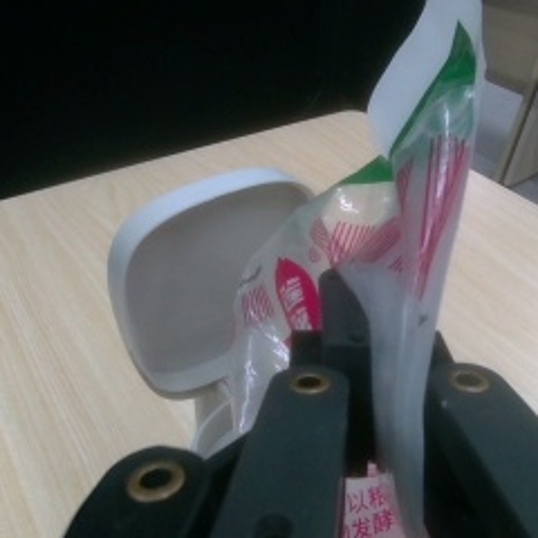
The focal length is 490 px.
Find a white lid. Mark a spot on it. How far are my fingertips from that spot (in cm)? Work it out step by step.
Where the fingertips would meet: pixel (351, 297), depth ~ 11.2 cm
White lid: pixel (189, 238), depth ~ 14.3 cm
Forward = object depth - fingertip depth = 14.3 - 11.2 = 3.1 cm
Right of the fingertips ~ -4.5 cm
Down from the fingertips ~ -1.5 cm
Total distance = sqrt(forward**2 + right**2 + down**2) = sqrt(3.1**2 + (-4.5)**2 + (-1.5)**2) = 5.7 cm
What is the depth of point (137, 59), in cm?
48.7
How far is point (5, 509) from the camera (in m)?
0.237
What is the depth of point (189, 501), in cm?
5.4
